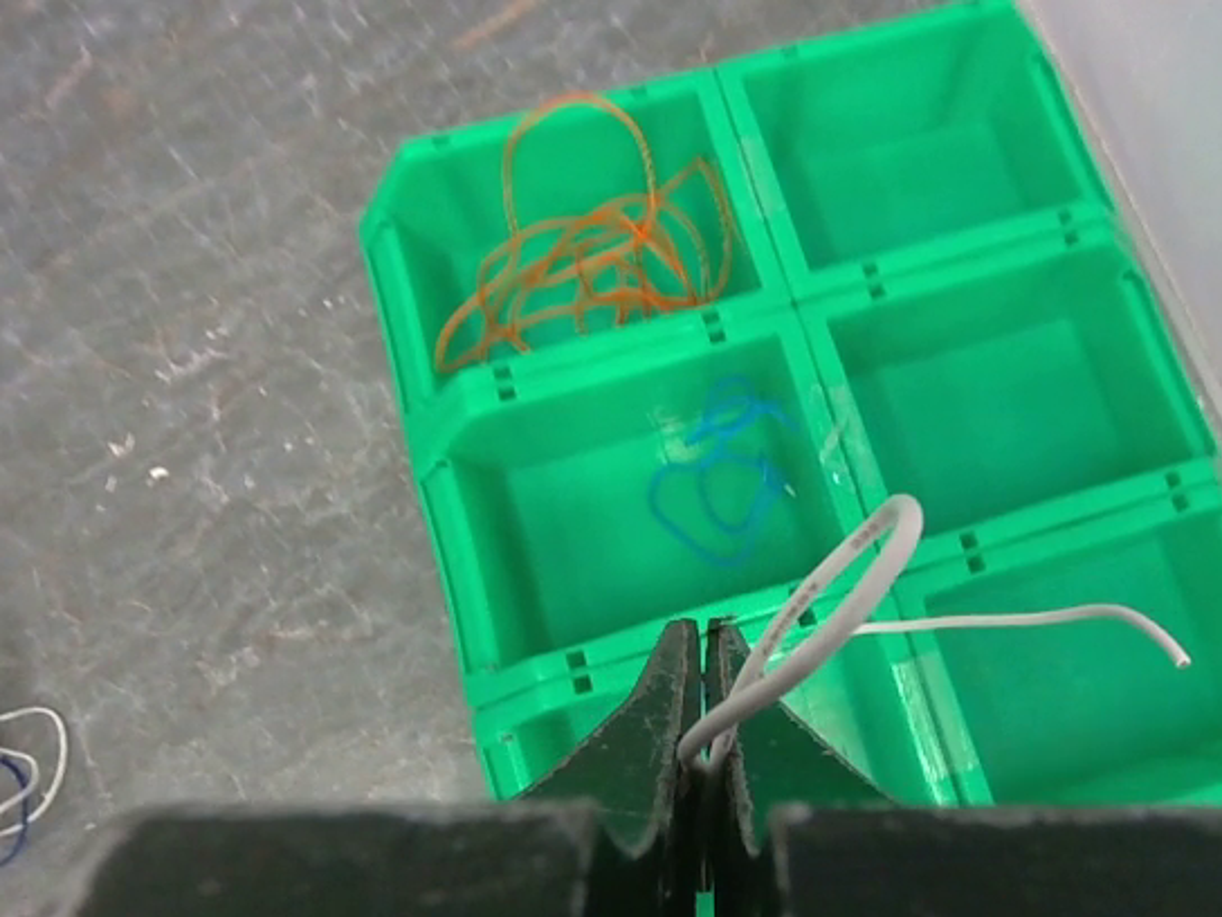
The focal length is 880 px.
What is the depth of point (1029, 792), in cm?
40.1
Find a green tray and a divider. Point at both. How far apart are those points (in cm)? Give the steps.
Green tray: pixel (405, 338), depth ≈ 40.4 cm
Divider: pixel (942, 264), depth ≈ 37.1 cm
Offset across the image ≈ 24.0 cm
Depth offset = 40.4 - 37.1 = 3.3 cm
Total distance = sqrt(offset across the image^2 + depth offset^2) = sqrt(24.0^2 + 3.3^2) = 24.2 cm
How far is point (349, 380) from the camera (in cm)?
43.9
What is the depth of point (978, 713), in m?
0.408
